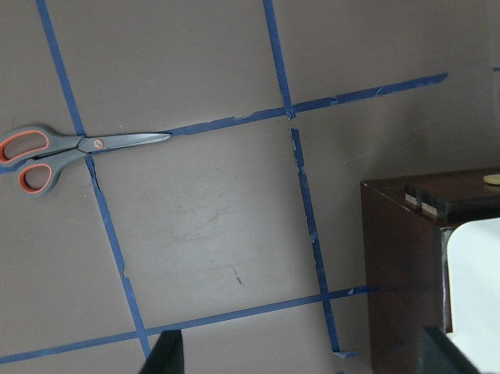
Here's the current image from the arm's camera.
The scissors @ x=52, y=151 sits 0.407 m from the gripper's fingertips.
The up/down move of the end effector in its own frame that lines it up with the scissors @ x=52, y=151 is 0.084 m up.
